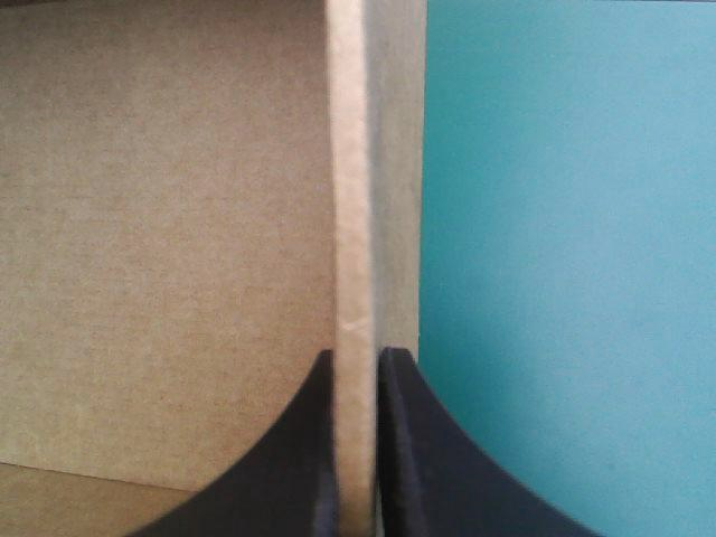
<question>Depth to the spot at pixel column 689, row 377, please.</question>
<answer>30.6 centimeters, roughly.</answer>
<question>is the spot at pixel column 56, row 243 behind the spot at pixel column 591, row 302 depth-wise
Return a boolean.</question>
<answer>False</answer>
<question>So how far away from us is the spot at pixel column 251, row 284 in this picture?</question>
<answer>Depth: 18.6 centimeters.</answer>
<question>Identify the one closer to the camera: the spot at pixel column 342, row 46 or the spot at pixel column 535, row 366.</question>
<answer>It's the spot at pixel column 342, row 46.</answer>
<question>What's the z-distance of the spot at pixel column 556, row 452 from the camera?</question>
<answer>It's about 31.1 centimeters away.</answer>
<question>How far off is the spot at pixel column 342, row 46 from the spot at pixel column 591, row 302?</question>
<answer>Approximately 30.5 centimeters.</answer>
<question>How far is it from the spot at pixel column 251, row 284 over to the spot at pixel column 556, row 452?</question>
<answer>Estimated: 21.9 centimeters.</answer>
